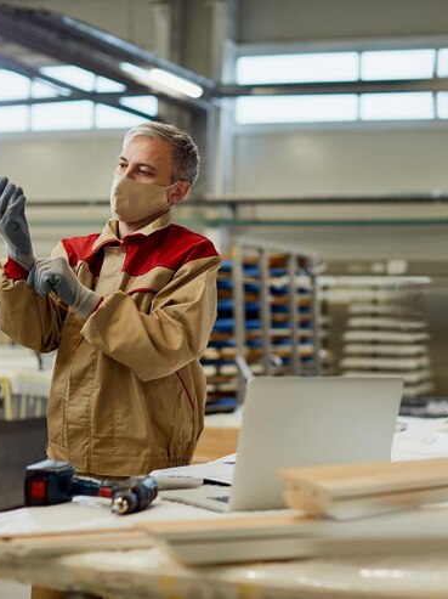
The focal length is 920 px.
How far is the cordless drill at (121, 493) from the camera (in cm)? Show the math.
Endpoints: (24, 481), (158, 494)
Physical size: about 25.6 cm
Size in pixels = sqrt((158 - 24)^2 + (494 - 481)^2) = 135 px
Distance = focal length * physical size / size in pixels = 920 * 25.6 / 135 = 174.5 cm
